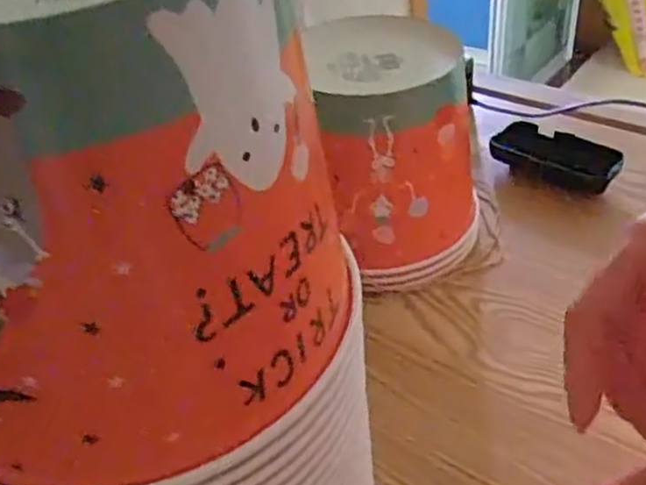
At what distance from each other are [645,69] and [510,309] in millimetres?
2284

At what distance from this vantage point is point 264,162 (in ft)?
0.587

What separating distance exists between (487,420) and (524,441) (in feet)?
0.081

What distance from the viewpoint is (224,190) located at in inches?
6.70

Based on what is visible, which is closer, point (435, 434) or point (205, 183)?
point (205, 183)

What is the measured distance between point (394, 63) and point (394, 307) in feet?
0.564

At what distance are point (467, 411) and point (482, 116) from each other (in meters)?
0.341

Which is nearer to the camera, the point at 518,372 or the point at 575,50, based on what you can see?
the point at 518,372

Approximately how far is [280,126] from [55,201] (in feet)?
0.199

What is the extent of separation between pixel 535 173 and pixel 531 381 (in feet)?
0.725

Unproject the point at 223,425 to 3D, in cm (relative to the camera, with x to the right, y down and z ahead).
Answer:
(-2.9, 5.4, 20.3)

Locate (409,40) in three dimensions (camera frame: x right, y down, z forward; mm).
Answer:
(63, -147, 510)

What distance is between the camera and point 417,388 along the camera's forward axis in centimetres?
44.2

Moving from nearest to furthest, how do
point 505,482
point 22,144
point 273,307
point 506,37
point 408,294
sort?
point 22,144 < point 273,307 < point 505,482 < point 408,294 < point 506,37

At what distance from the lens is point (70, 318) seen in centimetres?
16.7

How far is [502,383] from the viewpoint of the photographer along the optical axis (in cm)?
44.1

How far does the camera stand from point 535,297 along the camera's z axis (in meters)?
0.497

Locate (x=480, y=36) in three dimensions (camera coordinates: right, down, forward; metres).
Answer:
(0.585, -0.764, 2.586)

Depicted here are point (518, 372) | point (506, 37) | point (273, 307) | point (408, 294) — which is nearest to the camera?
point (273, 307)

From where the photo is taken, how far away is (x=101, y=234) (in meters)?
0.157

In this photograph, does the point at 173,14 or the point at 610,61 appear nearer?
the point at 173,14

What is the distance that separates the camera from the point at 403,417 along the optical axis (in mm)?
423

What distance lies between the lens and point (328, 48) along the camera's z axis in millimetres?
506
